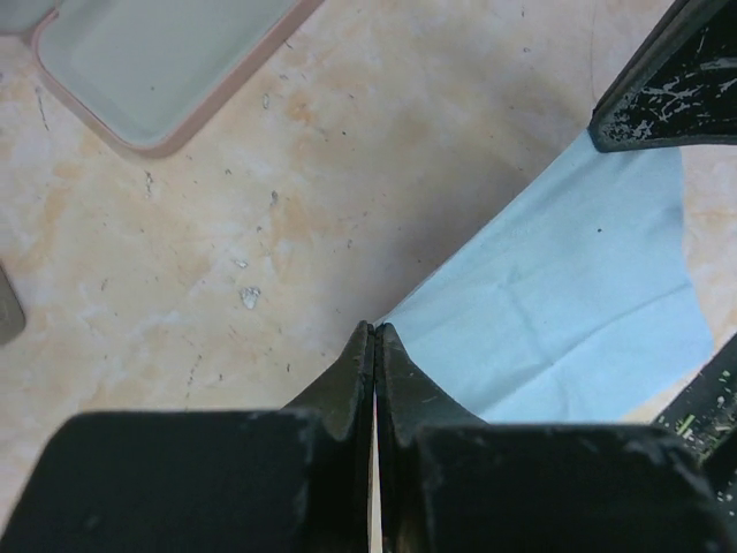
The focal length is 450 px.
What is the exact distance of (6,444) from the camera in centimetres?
18.6

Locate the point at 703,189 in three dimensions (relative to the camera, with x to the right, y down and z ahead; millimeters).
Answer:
(149, -40, 201)

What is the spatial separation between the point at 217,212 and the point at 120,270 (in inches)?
1.87

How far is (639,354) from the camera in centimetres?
19.7

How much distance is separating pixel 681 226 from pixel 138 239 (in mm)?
238

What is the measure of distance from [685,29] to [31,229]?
0.236 metres

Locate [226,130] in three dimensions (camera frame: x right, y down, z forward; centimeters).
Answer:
(-6.4, -6.3, 19.3)

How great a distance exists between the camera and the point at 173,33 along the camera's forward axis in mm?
191

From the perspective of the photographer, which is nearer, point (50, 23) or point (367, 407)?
point (367, 407)

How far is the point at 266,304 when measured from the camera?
0.192m

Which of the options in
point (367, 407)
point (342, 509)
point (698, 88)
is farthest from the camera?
point (698, 88)

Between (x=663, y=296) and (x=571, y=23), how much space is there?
0.425ft

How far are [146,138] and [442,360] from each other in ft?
0.509

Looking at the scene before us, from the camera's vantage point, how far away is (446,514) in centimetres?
3.0

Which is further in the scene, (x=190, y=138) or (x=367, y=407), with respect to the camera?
(x=190, y=138)

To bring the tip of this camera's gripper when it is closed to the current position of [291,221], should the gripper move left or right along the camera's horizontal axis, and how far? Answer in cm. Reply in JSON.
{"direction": "left", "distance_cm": 3.6}

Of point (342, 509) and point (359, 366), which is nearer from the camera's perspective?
point (342, 509)

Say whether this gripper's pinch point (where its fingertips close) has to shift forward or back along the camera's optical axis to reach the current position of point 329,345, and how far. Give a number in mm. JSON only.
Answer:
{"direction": "forward", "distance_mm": 43}

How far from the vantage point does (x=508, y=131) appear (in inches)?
7.81

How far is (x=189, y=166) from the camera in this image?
192 millimetres

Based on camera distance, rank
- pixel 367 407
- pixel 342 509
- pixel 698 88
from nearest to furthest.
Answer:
1. pixel 342 509
2. pixel 367 407
3. pixel 698 88

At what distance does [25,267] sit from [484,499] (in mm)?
222

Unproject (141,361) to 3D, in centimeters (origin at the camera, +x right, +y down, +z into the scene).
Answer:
(-9.9, 3.6, 18.9)

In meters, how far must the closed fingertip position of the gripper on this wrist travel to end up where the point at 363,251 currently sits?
0.054

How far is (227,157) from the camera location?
0.634 ft

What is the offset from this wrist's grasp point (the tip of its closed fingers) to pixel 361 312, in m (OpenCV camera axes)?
(-0.007, -0.004, 0.044)

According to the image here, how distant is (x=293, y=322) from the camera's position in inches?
7.56
